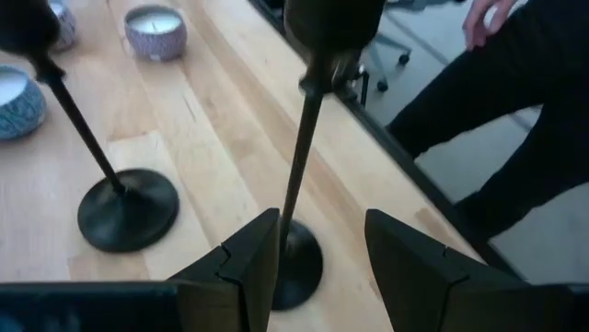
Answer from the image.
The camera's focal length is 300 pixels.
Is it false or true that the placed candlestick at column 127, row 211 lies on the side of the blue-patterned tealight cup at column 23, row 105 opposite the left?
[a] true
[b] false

a

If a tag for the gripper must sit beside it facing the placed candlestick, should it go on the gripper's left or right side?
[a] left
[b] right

a

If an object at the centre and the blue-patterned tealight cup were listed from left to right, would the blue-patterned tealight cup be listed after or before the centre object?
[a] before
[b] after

a

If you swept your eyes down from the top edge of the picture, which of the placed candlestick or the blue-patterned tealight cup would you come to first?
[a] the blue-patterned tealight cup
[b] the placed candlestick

a

